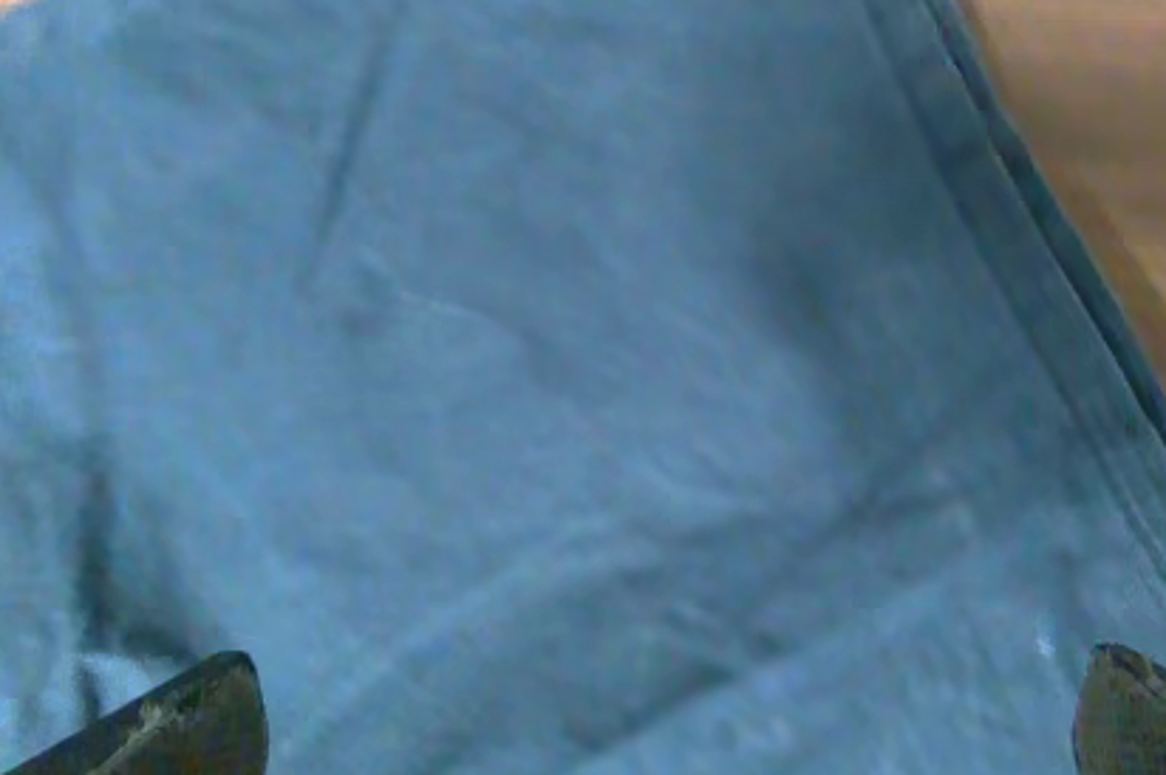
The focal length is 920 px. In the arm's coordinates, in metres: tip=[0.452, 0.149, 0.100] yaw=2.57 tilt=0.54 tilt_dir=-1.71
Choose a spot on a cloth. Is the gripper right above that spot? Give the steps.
Cloth: pixel (448, 318)
Where the gripper would land: (787, 575)
Error right in the picture ≈ -0.083 m
Error up in the picture ≈ 0.060 m
Picture right, in the arm's axes = (cos(yaw), sin(yaw)) = (cos(2.57), sin(2.57)) = (-0.841, 0.541)
Picture up, in the arm's axes = (-sin(yaw), cos(yaw)) = (-0.541, -0.841)
Move = error right · picture right + error up · picture up = -0.083 · (-0.841, 0.541) + 0.060 · (-0.541, -0.841) = (0.037, -0.095) m
Target = tip + move = (0.452, 0.149) + (0.037, -0.095) = (0.489, 0.054) m
Length of the move = √(0.037² + (-0.095)²) = 0.102 m
Lined up (within 0.02 m)? 0.102 ≥ 0.02, so no
